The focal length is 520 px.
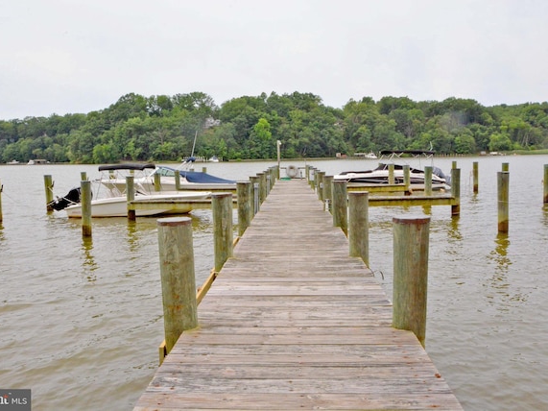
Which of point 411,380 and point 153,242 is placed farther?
point 153,242

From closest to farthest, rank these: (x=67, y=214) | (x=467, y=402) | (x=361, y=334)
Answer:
(x=361, y=334) < (x=467, y=402) < (x=67, y=214)

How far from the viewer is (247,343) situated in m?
4.04

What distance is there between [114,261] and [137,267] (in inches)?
40.8

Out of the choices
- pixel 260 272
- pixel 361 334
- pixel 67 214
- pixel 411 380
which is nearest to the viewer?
pixel 411 380

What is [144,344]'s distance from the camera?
21.8 ft

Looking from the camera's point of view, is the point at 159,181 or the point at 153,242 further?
the point at 159,181

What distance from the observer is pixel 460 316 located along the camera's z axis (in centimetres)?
740

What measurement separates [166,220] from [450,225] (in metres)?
14.0

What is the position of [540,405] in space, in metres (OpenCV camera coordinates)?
(2.56, 1.92, 4.95)

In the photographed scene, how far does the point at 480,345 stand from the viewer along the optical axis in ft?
20.9

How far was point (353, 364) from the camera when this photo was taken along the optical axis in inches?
143

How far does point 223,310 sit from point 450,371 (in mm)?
2659

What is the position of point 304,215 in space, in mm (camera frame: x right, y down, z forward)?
(683, 225, 11480)

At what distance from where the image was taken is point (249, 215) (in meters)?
10.1

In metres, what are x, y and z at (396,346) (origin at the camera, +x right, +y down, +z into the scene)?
(0.93, 1.07, 3.92)

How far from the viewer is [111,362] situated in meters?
6.14

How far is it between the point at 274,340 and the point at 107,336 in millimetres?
3708

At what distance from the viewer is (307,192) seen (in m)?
17.8

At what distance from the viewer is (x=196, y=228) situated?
17300mm

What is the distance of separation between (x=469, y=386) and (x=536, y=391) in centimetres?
64

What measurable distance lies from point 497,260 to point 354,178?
14300mm

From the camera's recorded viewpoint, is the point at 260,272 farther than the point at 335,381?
Yes
